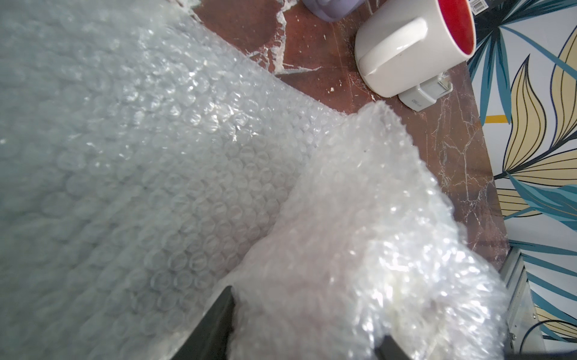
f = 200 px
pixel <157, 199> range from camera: 11.1 cm
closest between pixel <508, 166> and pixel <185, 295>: pixel <185, 295>
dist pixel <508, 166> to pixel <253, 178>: 60.5 cm
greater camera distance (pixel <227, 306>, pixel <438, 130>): pixel <438, 130>
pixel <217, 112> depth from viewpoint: 13.5 cm
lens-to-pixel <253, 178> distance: 14.1 cm
